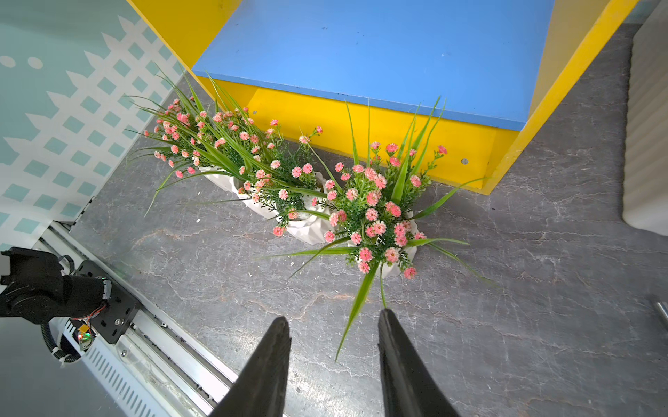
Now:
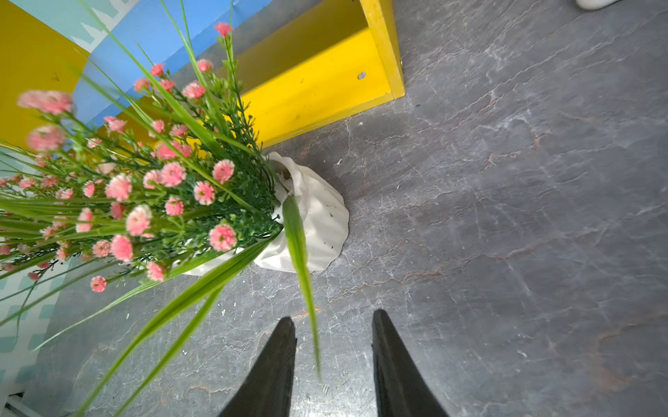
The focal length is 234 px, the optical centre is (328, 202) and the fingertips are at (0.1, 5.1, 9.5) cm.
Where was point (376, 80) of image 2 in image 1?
[473, 171]
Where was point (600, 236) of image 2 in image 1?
[559, 351]
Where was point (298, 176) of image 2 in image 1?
[412, 223]
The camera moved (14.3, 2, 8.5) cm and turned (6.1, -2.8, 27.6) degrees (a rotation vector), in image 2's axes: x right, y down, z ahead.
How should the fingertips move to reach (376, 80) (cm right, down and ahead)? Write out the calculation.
Match in image 1: (473, 171)
Lens distortion: small
Corrected for the turn = (473, 171) rotated by (-6.1, 2.8, -27.6) degrees = (460, 128)
Shift in x = 460 - 376 = 84 px
Pixels from centre = 460 - 328 = 132 px
Depth = (focal length * move right - pixels from centre * move ahead) / shift = (234 * 14.3 - 132 * 8.5) / 84 = (3346.2 - 1122) / 84 = 2224.2 / 84 = 26.5 cm
Right of the camera ~ 5.4 cm
Down from the camera ~ -12.9 cm
From the fingertips = (right, down, depth) - fingertips = (5.4, -12.9, 26.5) - (0.1, 5.1, 9.5) = (5.3, -18.0, 17.0) cm
Between the fingers? no
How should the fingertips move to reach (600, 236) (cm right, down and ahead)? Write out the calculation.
Match in image 1: (559, 351)
Lens distortion: small, but non-square pixels can throw off triangulation
Estimated depth ~ 14.7 cm
Right of the camera = (x - centre x) * depth / focal length = (600 - 328) * 14.7 / 234 = 17.1 cm
Down from the camera = (y - centre y) * depth / focal length = (236 - 202) * 14.7 / 234 = 2.1 cm
From the fingertips = (right, down, depth) - fingertips = (17.1, 2.1, 14.7) - (0.1, 5.1, 9.5) = (17.0, -3.0, 5.2) cm
Between the fingers? no
